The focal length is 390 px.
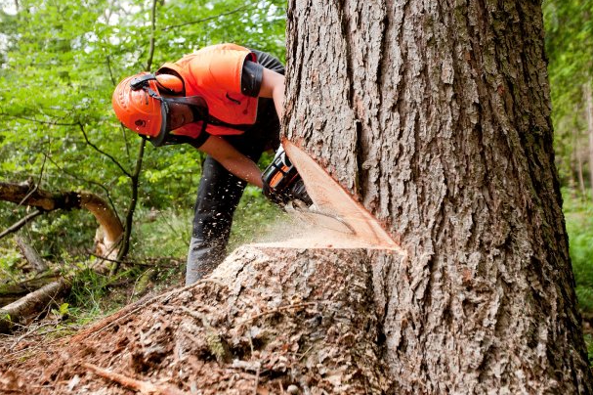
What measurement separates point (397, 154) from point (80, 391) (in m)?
1.32

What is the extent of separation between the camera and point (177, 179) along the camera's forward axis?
5291 millimetres

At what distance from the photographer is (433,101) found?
1.24 meters

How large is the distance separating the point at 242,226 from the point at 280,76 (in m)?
1.66

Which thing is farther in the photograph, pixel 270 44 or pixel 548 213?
pixel 270 44

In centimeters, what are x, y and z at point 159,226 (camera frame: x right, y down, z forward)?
(-211, 44, 599)

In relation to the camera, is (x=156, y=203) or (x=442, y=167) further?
(x=156, y=203)

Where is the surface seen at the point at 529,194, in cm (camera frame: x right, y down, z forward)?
(74, -1, 125)

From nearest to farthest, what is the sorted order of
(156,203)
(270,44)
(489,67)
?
(489,67) < (270,44) < (156,203)

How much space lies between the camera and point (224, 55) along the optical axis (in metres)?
2.47

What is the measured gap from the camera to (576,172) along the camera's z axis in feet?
44.8

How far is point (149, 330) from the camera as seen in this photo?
150 cm

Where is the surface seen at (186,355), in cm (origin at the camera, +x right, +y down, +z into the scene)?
(-39, 55, 137)

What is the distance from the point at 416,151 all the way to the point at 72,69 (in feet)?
13.2

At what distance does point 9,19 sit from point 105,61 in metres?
7.15

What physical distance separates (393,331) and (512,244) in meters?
0.49

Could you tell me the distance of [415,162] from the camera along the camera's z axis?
1277mm

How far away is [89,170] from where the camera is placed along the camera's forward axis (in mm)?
4928

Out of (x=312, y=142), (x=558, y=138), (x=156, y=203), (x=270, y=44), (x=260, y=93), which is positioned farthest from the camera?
(x=558, y=138)

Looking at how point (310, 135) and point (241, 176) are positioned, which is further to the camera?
point (241, 176)

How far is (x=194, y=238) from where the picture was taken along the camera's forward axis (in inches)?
118

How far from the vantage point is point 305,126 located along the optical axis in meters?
1.50

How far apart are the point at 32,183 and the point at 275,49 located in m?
2.90
